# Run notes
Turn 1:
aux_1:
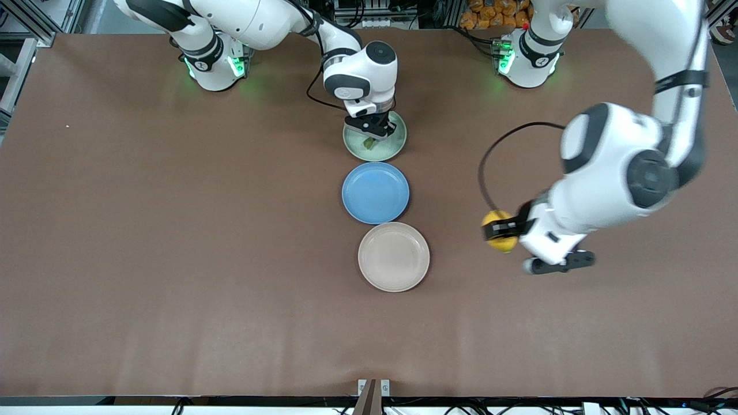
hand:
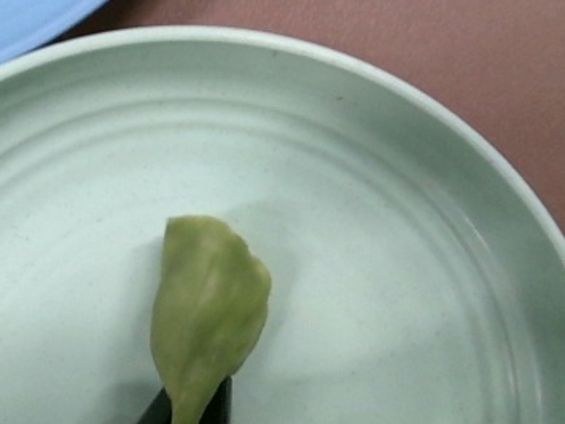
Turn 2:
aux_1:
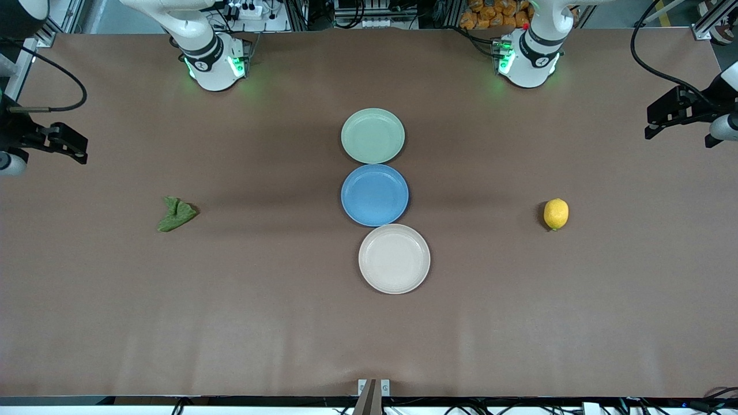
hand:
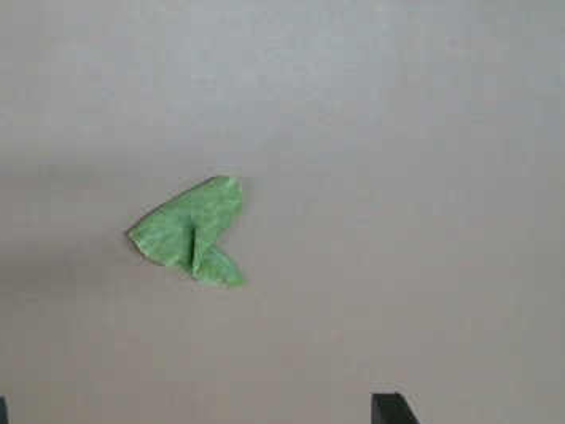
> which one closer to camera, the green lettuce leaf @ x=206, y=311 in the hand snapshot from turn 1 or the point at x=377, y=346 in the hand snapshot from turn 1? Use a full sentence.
Between the green lettuce leaf @ x=206, y=311 in the hand snapshot from turn 1 and the point at x=377, y=346 in the hand snapshot from turn 1, the one that comes first in depth is the green lettuce leaf @ x=206, y=311 in the hand snapshot from turn 1.
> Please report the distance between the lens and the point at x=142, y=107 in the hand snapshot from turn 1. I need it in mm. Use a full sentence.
In camera coordinates, the point at x=142, y=107 in the hand snapshot from turn 1 has a depth of 141 mm.
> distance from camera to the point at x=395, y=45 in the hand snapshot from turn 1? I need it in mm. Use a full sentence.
The distance between the lens and the point at x=395, y=45 in the hand snapshot from turn 1 is 159 mm.
